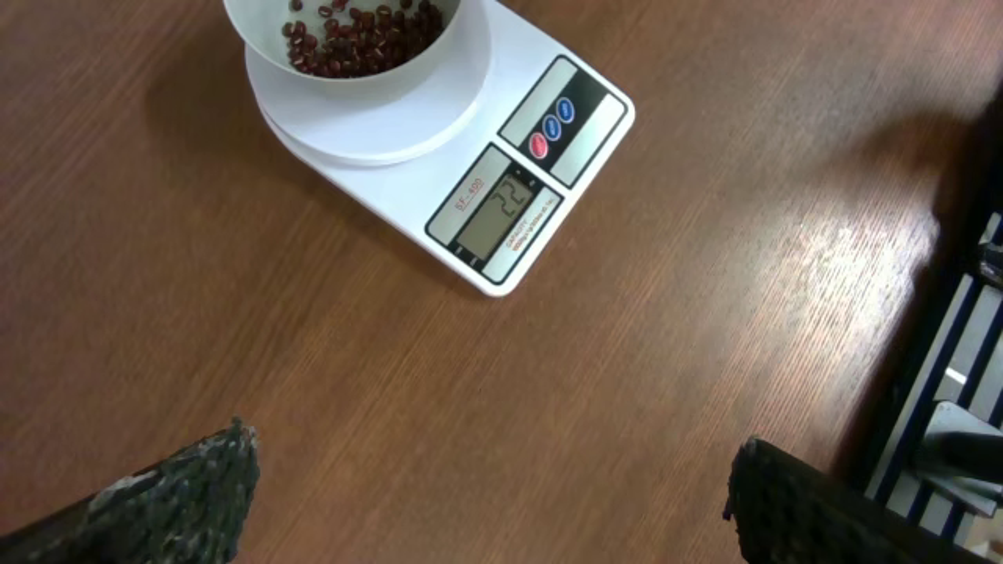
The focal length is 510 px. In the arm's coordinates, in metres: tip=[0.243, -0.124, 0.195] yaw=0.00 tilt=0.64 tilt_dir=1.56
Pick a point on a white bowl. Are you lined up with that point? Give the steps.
White bowl: pixel (401, 79)
Where the gripper would land if lowered vertically: (495, 407)
Offset right in the picture ≈ -0.050 m
Offset up in the picture ≈ 0.161 m
Picture right, in the arm's axes = (cos(yaw), sin(yaw)) = (cos(0.00), sin(0.00)) = (1.000, 0.000)
Picture up, in the arm's axes = (-sin(yaw), cos(yaw)) = (0.000, 1.000)
Move = offset right × picture right + offset up × picture up = -0.050 × (1.000, 0.000) + 0.161 × (0.000, 1.000) = (-0.050, 0.161) m
Target = tip + move = (0.243, -0.124) + (-0.050, 0.161) = (0.193, 0.037) m
Length of the move = √((-0.050)² + 0.161²) = 0.169 m
Lined up (within 0.02 m)? 0.169 ≥ 0.02, so no
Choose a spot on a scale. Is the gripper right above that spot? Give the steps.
Scale: pixel (472, 159)
Where the gripper would land if lowered vertically: (495, 407)
Offset right in the picture ≈ -0.016 m
Offset up in the picture ≈ 0.143 m
Picture right, in the arm's axes = (cos(yaw), sin(yaw)) = (cos(0.00), sin(0.00)) = (1.000, 0.000)
Picture up, in the arm's axes = (-sin(yaw), cos(yaw)) = (0.000, 1.000)
Move = offset right × picture right + offset up × picture up = -0.016 × (1.000, 0.000) + 0.143 × (0.000, 1.000) = (-0.016, 0.143) m
Target = tip + move = (0.243, -0.124) + (-0.016, 0.143) = (0.227, 0.019) m
Length of the move = √((-0.016)² + 0.143²) = 0.144 m
Lined up (within 0.02 m)? 0.144 ≥ 0.02, so no
